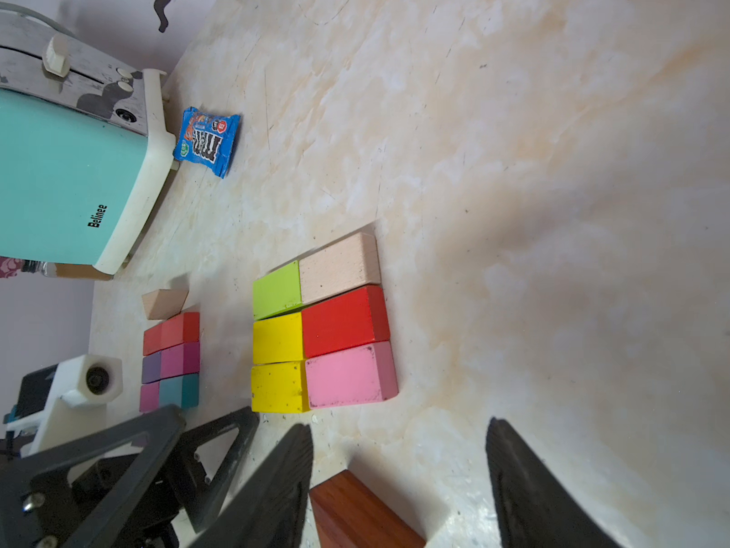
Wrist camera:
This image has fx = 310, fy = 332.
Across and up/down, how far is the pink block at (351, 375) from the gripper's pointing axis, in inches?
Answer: left by 1.1, down by 1.8
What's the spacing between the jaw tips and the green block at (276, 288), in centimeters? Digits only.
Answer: 17.0
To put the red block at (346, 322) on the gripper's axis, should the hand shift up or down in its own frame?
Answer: down
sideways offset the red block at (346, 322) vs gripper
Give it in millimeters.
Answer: left by 33
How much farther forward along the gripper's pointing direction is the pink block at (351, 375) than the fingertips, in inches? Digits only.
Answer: 2.7
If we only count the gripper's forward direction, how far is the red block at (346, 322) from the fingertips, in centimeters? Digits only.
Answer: 8.9
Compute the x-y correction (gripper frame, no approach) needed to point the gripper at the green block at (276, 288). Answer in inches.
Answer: left by 3.7, down by 1.3
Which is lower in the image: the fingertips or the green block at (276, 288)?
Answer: the fingertips
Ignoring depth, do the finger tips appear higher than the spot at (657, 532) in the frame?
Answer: yes
